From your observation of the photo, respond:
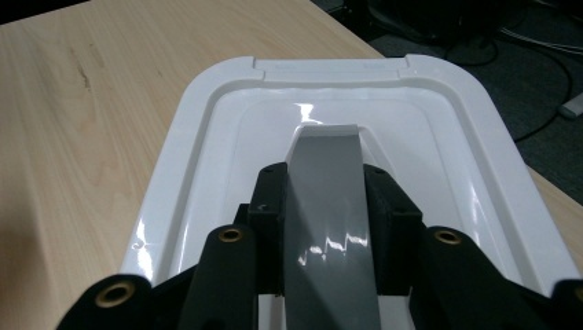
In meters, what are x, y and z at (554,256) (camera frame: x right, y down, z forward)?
(0.086, 0.029, 0.096)

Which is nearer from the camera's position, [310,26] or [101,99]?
[101,99]

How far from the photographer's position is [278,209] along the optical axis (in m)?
0.076

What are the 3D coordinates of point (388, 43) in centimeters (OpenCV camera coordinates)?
(50.3, -63.3, 153.3)

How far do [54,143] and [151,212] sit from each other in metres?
0.285

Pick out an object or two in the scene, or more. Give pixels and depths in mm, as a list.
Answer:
- white lid (206, 158): 145 mm

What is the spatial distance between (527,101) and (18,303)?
67.30 inches

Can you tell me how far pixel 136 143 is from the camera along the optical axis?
12.30 inches

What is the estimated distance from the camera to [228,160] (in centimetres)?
14.2

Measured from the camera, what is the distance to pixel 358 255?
7.8 cm

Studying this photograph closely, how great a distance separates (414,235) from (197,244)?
0.077m

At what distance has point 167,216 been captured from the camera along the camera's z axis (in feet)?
0.359

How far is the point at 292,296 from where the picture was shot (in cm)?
7.3

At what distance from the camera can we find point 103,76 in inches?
14.59

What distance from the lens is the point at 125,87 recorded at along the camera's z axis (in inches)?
14.15

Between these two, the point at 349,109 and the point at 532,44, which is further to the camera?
the point at 532,44

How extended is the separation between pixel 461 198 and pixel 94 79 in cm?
41.6

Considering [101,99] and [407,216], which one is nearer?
[407,216]
